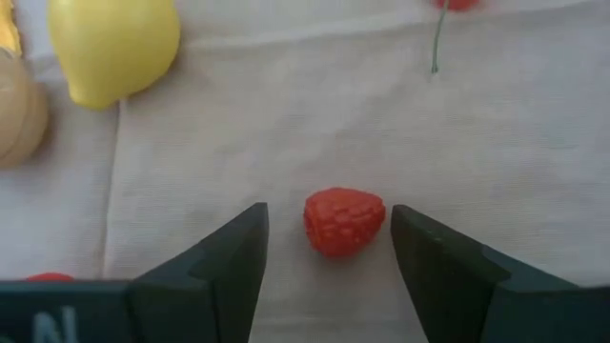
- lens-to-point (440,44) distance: 5.0 inches.
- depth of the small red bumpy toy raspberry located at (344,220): 4.1 inches.
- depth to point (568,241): 4.1 inches.
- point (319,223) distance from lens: 4.1 inches.
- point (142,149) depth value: 5.2 inches.
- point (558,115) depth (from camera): 4.5 inches.
